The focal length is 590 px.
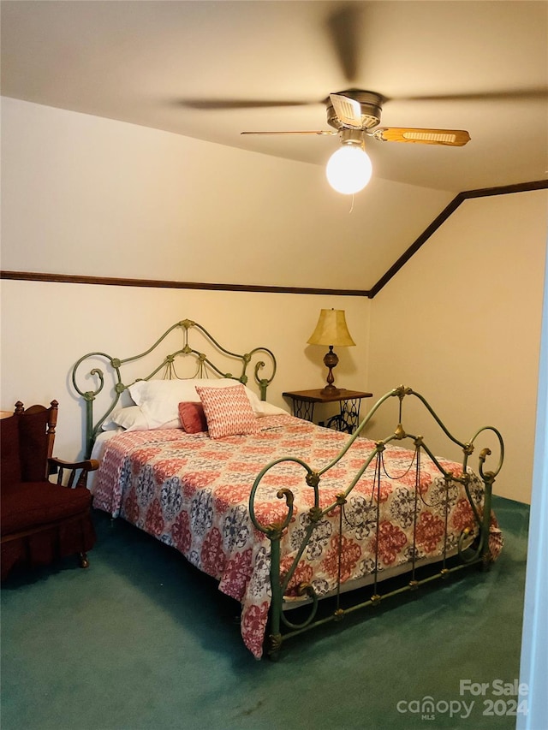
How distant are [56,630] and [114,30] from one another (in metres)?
2.48

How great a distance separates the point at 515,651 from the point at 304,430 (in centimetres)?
201

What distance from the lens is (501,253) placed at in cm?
465

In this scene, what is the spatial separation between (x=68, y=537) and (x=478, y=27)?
3.01m

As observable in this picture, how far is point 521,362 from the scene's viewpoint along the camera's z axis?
454cm

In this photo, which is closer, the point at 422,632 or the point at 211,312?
the point at 422,632

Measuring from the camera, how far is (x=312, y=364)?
5480mm

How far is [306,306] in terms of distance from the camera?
537cm

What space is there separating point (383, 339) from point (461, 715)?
3.83 metres

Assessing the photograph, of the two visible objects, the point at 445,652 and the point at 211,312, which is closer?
the point at 445,652

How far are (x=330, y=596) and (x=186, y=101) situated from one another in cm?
247

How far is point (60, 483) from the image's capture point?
361 cm

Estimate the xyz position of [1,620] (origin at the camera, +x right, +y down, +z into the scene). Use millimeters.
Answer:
(-1268, 1186, 2752)

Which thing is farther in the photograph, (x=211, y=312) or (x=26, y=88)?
(x=211, y=312)

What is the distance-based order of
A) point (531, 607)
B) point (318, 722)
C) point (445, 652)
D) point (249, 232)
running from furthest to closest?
1. point (249, 232)
2. point (445, 652)
3. point (318, 722)
4. point (531, 607)

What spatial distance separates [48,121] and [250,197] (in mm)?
1445

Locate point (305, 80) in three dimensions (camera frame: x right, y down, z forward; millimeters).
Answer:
(131, -1197, 2486)

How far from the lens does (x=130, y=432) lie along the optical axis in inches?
155

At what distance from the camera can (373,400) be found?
591cm

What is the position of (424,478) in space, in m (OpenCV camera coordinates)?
(0.80, 0.61, 3.15)

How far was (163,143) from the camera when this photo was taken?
3414 mm

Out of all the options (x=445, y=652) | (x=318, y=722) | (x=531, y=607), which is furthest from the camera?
(x=445, y=652)

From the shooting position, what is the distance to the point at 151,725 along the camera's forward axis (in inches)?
83.4
